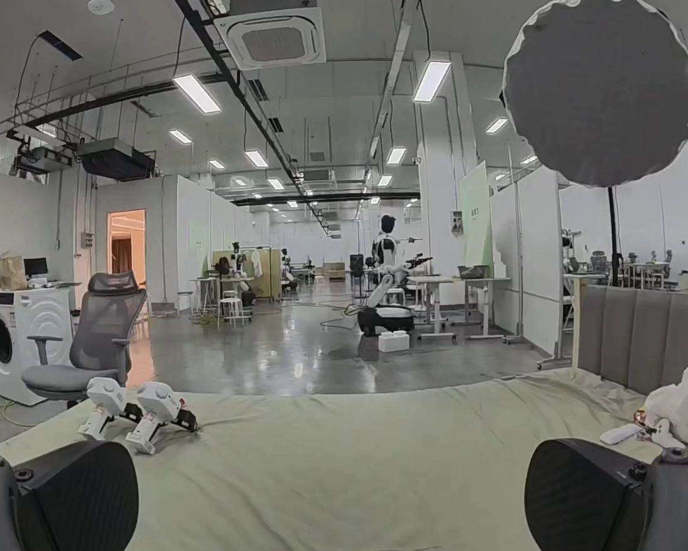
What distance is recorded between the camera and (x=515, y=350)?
3.366 m

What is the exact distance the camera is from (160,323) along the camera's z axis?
5714 mm

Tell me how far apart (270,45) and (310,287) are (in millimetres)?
5246

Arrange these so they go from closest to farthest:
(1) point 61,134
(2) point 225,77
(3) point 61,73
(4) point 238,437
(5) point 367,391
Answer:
(4) point 238,437
(5) point 367,391
(2) point 225,77
(3) point 61,73
(1) point 61,134

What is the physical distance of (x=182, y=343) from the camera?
4.300 m

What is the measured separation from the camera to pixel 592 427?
0.765 metres

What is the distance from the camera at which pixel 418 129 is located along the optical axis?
6438mm

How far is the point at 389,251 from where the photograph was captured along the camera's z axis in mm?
4387

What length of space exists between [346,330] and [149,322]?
3.747 m

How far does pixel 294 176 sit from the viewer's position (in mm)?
7900

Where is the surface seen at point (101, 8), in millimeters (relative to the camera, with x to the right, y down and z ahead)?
(-2117, -2355, 1995)

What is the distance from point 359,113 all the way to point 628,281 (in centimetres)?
814.2

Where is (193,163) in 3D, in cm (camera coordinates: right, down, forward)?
(-352.8, -262.7, 751.8)

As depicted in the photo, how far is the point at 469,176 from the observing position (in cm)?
447.4

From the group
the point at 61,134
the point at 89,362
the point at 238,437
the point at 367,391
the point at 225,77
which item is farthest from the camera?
the point at 61,134

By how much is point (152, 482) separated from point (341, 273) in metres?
7.073

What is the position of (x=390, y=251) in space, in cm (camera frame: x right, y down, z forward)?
(59.0, -30.3, 439.4)

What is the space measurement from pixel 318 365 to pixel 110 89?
7.020m

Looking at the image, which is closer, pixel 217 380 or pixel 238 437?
pixel 238 437

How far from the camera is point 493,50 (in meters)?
5.510

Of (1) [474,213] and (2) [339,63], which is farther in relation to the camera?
(2) [339,63]

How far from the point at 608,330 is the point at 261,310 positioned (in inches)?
256.89

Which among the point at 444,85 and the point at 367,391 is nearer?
the point at 367,391
